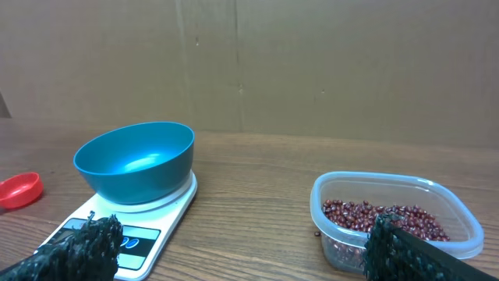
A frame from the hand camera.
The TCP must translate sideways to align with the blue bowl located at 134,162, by 19.8 cm to the left.
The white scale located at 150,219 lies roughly 28.8 cm from the fingertips.
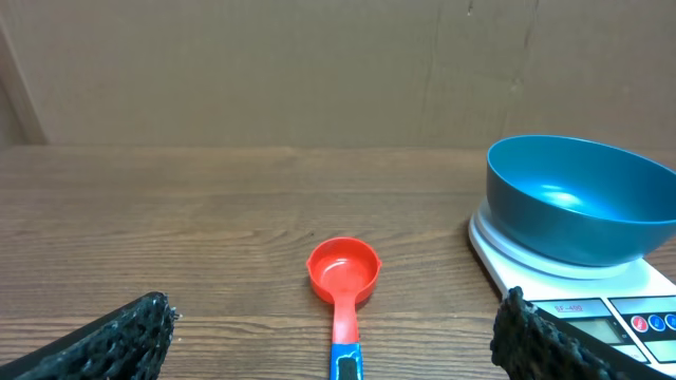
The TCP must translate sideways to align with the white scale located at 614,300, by 23.3 cm to the right.
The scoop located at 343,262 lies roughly 23.9 cm from the fingertips.
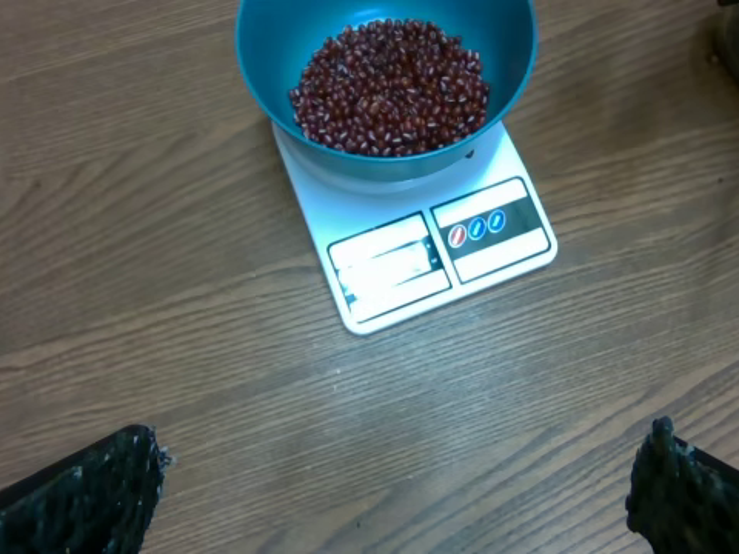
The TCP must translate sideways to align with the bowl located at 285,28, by 7.5 cm to the left.
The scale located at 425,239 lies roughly 24.3 cm from the fingertips.
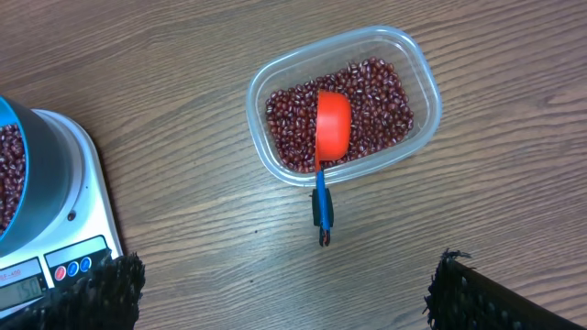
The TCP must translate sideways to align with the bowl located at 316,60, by 2.2 cm to the right.
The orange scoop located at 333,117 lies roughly 17.5 cm from the fingertips.
